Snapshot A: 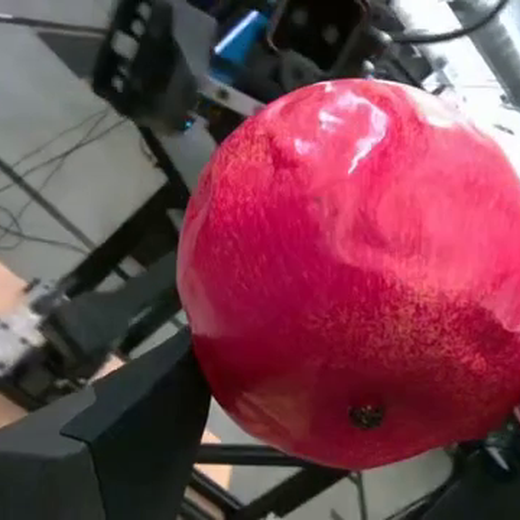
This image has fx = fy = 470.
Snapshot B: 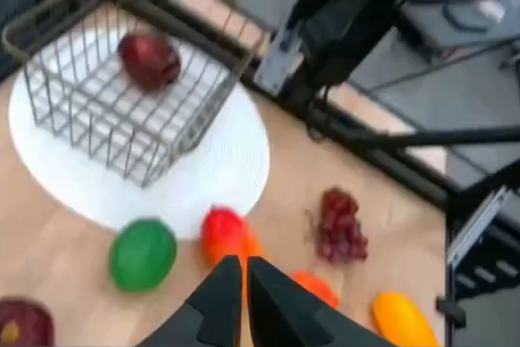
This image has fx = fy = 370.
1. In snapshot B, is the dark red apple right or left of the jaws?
left
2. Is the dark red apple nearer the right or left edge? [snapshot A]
right
